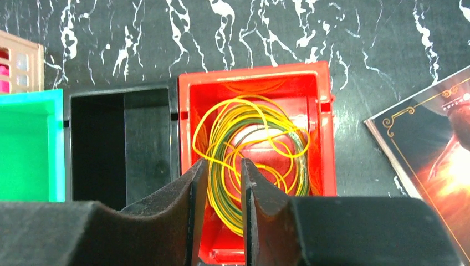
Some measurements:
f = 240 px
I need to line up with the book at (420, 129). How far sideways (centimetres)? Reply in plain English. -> Estimate: 17.8 centimeters to the right.
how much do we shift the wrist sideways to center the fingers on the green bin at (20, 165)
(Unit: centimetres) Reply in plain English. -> Estimate: 25.3 centimeters to the left.
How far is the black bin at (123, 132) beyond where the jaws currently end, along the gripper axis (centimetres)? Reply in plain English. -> 11.2 centimeters ahead.
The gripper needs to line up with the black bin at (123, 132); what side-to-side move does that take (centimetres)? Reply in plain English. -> Looks like 12.9 centimeters to the left.
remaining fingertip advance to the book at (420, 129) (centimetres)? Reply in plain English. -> Roughly 5.9 centimeters.
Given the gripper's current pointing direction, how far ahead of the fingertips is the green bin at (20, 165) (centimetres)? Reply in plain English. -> Roughly 7.8 centimeters.
